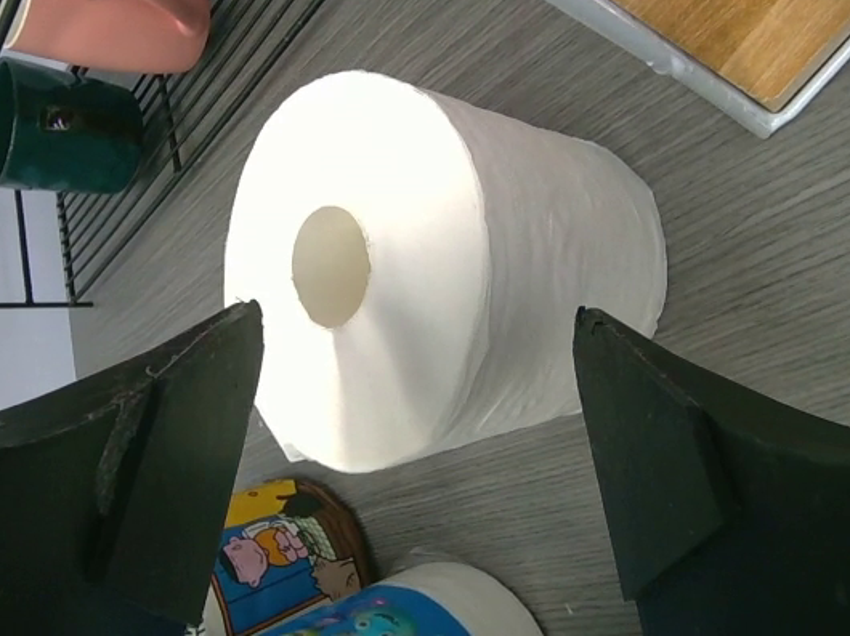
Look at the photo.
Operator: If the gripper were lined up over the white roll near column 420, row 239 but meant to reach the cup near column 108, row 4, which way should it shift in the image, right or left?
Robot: left
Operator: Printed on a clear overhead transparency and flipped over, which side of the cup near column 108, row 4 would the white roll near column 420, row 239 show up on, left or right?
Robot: left
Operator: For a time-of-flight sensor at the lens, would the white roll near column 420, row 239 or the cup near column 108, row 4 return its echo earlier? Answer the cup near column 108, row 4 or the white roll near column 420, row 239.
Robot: the white roll
